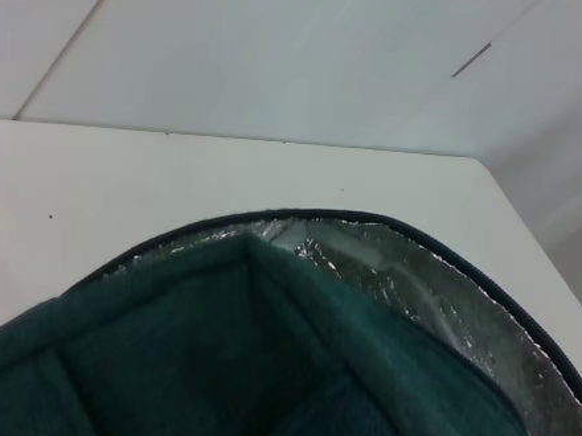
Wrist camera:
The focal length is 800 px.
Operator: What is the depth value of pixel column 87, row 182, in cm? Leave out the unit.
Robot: 47.9
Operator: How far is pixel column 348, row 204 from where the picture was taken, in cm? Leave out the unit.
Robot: 67.8
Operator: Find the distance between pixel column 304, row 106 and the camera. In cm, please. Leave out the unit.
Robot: 62.1
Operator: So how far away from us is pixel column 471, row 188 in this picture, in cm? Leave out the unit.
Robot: 87.6
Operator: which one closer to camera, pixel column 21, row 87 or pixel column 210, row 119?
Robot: pixel column 21, row 87
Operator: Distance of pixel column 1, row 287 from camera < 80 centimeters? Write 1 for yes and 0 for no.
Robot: 1
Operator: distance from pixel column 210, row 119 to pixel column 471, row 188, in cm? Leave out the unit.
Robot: 39.8
